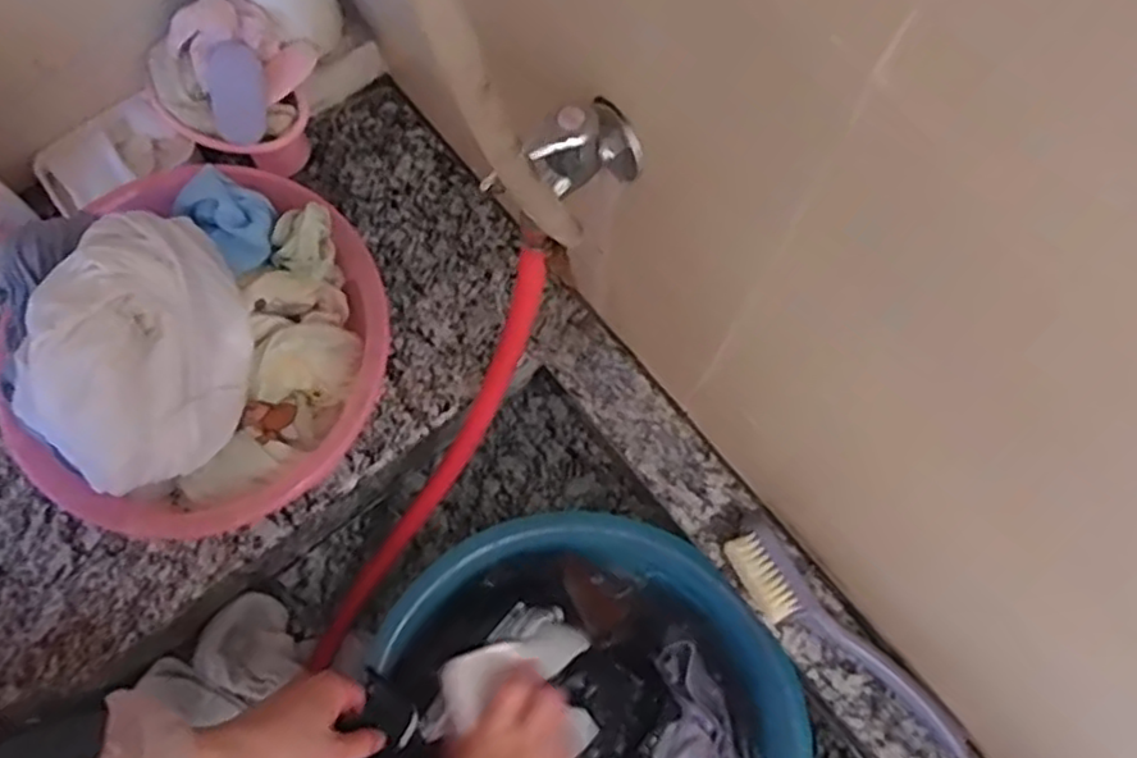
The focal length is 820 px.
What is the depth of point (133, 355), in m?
0.48
